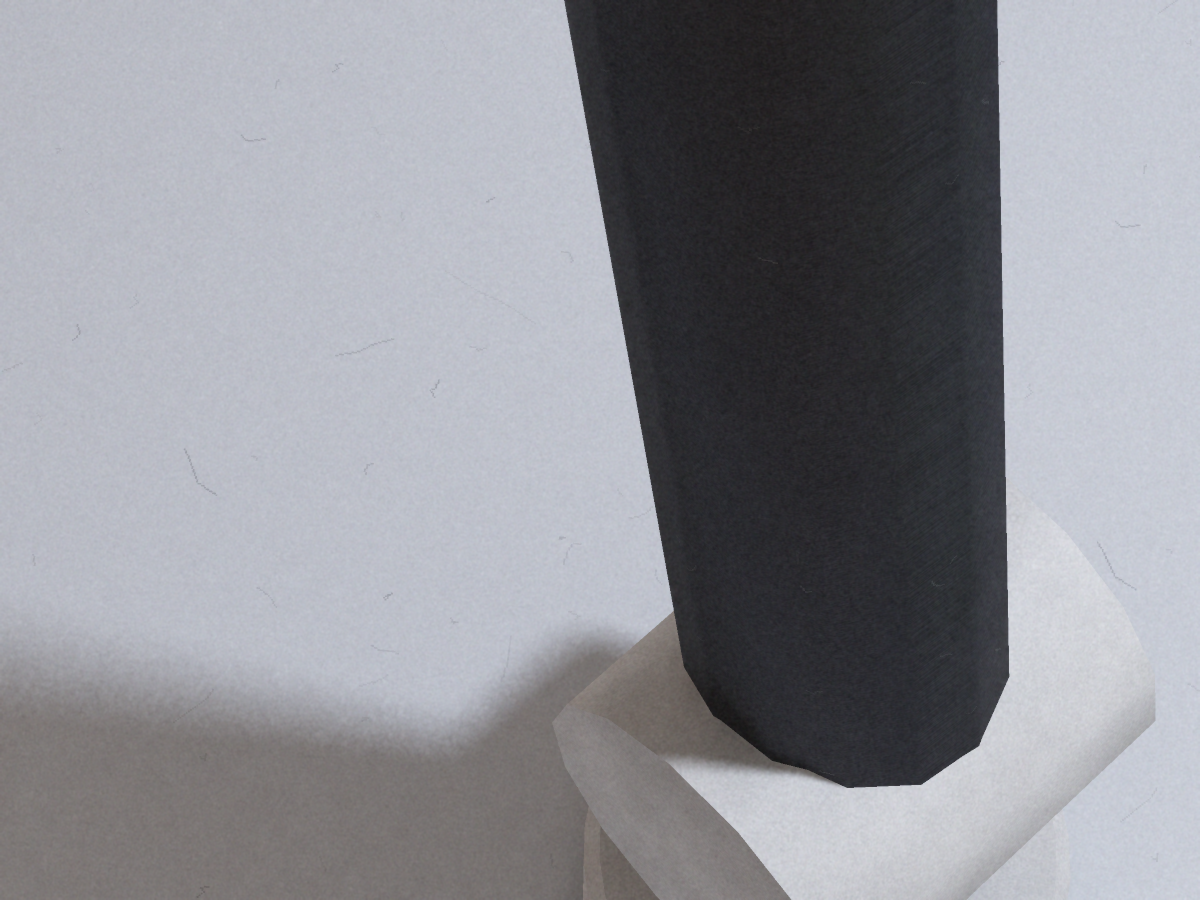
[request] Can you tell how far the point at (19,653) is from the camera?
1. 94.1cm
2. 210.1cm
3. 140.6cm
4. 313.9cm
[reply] 1. 94.1cm
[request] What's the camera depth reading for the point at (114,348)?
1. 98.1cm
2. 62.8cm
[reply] 1. 98.1cm
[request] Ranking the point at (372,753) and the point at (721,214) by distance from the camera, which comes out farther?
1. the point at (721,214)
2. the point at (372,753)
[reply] 2. the point at (372,753)
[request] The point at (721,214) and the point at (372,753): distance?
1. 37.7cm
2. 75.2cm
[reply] 1. 37.7cm
